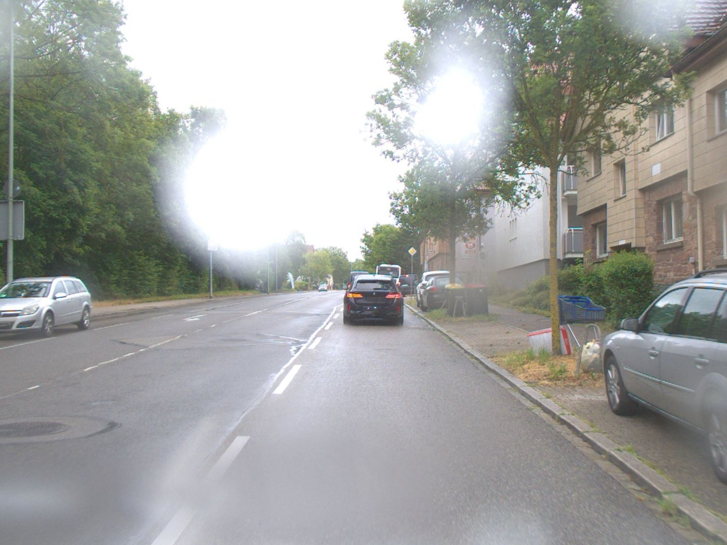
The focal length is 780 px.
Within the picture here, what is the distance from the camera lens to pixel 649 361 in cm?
722

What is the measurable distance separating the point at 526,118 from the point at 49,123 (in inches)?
1131

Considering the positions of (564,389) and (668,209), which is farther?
(668,209)

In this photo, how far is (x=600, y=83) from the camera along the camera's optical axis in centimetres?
1377

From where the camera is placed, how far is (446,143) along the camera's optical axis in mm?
26776

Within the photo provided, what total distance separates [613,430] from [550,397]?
1.97 m

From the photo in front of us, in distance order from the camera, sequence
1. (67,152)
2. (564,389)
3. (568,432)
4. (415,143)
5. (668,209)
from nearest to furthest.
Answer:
(568,432) → (564,389) → (668,209) → (415,143) → (67,152)

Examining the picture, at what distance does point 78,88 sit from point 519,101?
2530 centimetres

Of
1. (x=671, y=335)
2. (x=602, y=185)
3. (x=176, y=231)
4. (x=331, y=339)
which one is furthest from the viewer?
(x=176, y=231)

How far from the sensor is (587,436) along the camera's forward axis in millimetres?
7483

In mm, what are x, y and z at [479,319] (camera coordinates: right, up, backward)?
(3816, -1450, -25332)

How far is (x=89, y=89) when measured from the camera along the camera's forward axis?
105 ft

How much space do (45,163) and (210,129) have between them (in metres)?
36.2

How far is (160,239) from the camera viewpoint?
1990 inches

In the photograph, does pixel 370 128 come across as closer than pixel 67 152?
Yes

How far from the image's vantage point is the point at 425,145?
27.9 m

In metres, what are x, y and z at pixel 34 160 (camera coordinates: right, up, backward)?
(-15.67, 5.07, -37.49)

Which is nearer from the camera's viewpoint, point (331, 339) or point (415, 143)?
point (331, 339)

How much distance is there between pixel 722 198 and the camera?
17.8m

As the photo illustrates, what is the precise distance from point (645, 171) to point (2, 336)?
58.2ft

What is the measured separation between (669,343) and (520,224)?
1317 inches

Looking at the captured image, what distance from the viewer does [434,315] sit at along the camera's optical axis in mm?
27071

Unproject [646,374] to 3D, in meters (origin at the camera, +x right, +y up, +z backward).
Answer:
(2.71, -0.93, -7.38)
